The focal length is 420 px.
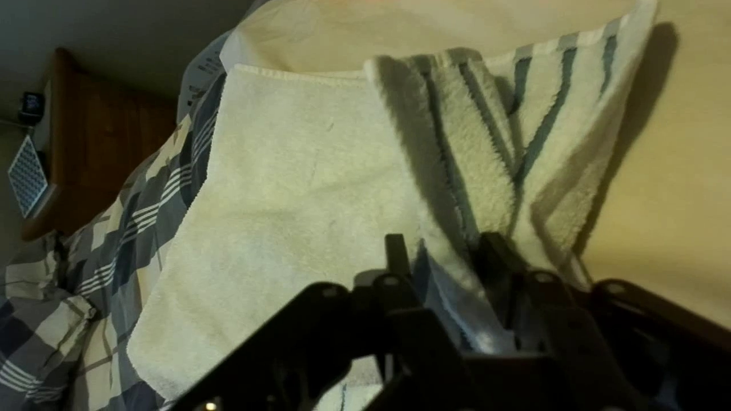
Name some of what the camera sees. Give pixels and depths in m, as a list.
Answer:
- towel (297, 200): 0.291 m

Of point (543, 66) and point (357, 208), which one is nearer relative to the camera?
point (543, 66)

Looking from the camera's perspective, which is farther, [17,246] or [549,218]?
[17,246]

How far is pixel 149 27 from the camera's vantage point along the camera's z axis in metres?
1.704

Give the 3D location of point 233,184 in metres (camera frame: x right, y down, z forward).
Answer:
(-0.113, -0.020, 0.352)

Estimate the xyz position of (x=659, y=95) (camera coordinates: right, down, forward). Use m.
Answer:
(0.116, -0.045, 0.168)

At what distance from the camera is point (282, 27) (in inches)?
15.47

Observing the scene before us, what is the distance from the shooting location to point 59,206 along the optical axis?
145.5 cm

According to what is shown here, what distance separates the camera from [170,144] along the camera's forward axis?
0.702 metres

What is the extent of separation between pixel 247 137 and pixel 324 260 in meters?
0.165

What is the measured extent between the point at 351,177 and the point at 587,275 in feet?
0.479

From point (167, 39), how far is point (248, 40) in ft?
5.346

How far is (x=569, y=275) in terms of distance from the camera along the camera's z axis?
0.167 metres

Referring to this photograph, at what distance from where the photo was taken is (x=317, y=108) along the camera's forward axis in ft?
1.004

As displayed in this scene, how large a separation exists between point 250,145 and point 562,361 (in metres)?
0.307

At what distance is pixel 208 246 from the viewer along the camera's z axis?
1.021 feet

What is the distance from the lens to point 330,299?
11.4cm

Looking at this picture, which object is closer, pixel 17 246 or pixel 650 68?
pixel 650 68
